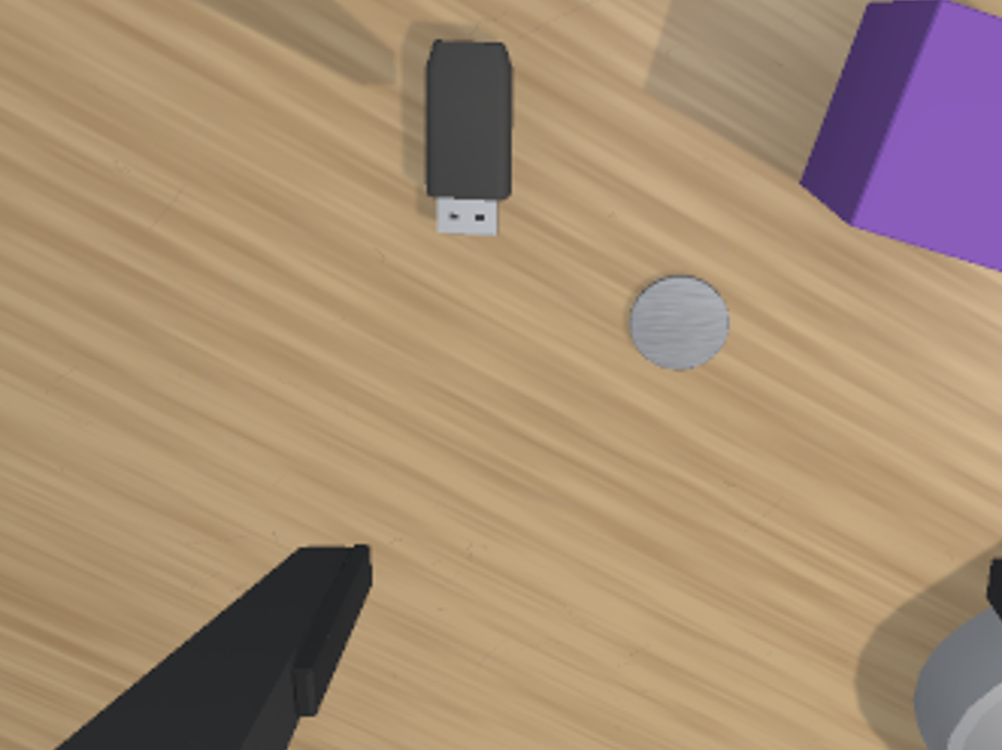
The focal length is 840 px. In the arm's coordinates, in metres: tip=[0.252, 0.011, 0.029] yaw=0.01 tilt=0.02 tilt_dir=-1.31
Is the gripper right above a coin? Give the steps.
Coin: at (679, 322)
Going straight down, the gripper lands at: (642, 300)
Offset right in the picture ≈ 0.010 m
Offset up in the picture ≈ -0.006 m
Picture right, in the arm's axes = (cos(yaw), sin(yaw)) = (cos(0.01), sin(0.01)) = (1.000, 0.010)
Picture up, in the arm's axes = (-sin(yaw), cos(yaw)) = (-0.010, 1.000)
Move = offset right · picture right + offset up · picture up = 0.010 · (1.000, 0.010) + (-0.006) · (-0.010, 1.000) = (0.010, -0.006) m
Goal = tip + move = (0.252, 0.011) + (0.010, -0.006) = (0.262, 0.005) m
Length of the move = √(0.010² + (-0.006)²) = 0.012 m
Lined up (within 0.02 m)? 0.012 < 0.02, so yes
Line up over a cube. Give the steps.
Cube: at (976, 134)
Going straight down, the gripper lands at: (642, 300)
Offset right in the picture ≈ 0.059 m
Offset up in the picture ≈ 0.047 m
Picture right, in the arm's axes = (cos(yaw), sin(yaw)) = (cos(0.01), sin(0.01)) = (1.000, 0.010)
Picture up, in the arm's axes = (-sin(yaw), cos(yaw)) = (-0.010, 1.000)
Move = offset right · picture right + offset up · picture up = 0.059 · (1.000, 0.010) + 0.047 · (-0.010, 1.000) = (0.059, 0.048) m
Goal = tip + move = (0.252, 0.011) + (0.059, 0.048) = (0.311, 0.059) m
Length of the move = √(0.059² + 0.048²) = 0.076 m
Lined up to begin with (within 0.02 m)? 0.076 ≥ 0.02, so no
